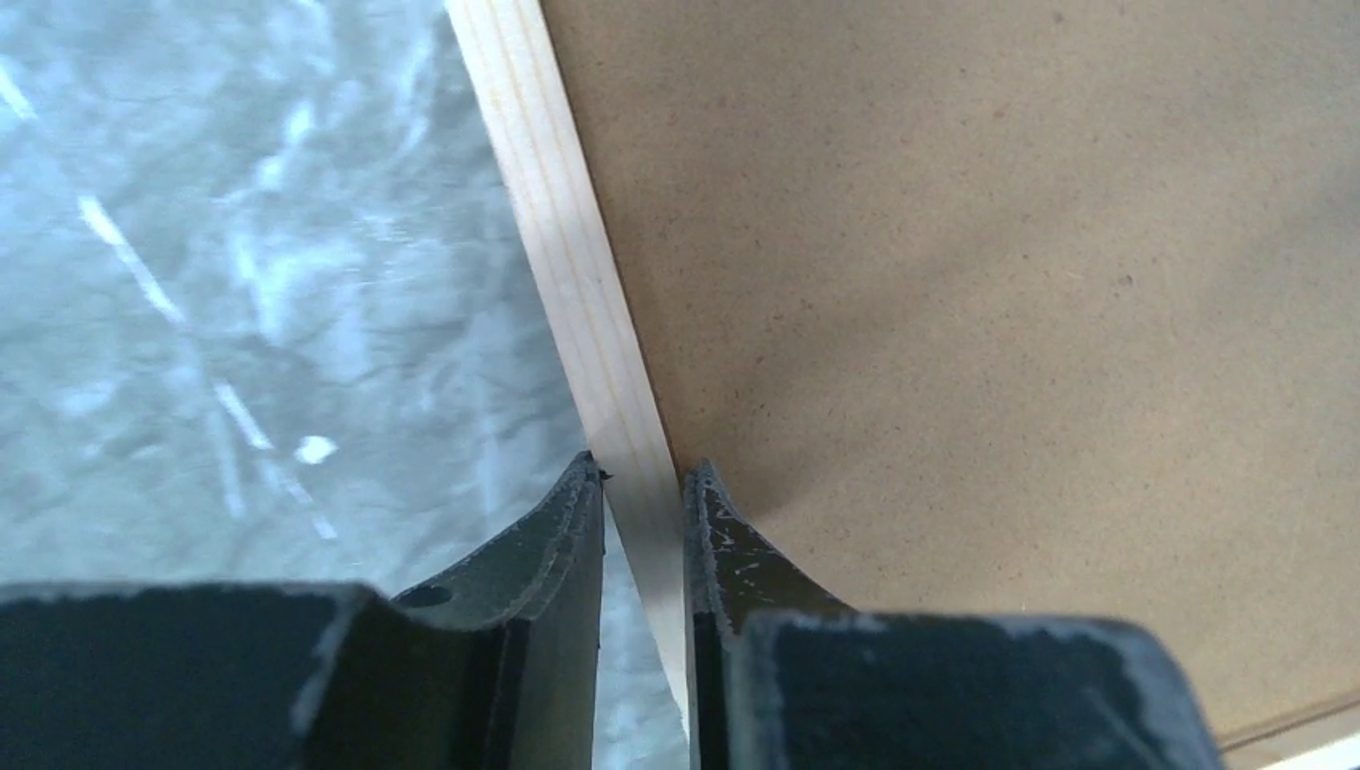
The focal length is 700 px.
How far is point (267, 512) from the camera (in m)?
0.149
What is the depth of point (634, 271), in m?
0.140
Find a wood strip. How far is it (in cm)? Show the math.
Pixel: (602, 332)
Endpoints: (562, 359), (635, 335)
Apparent size = √((635 − 562)² + (359 − 335)²) = 77 px
True size ≈ 1.6 cm
Depth = focal length × true size ÷ apparent size = 700 × 1.6 ÷ 77 = 14.5 cm
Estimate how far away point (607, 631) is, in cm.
17.2
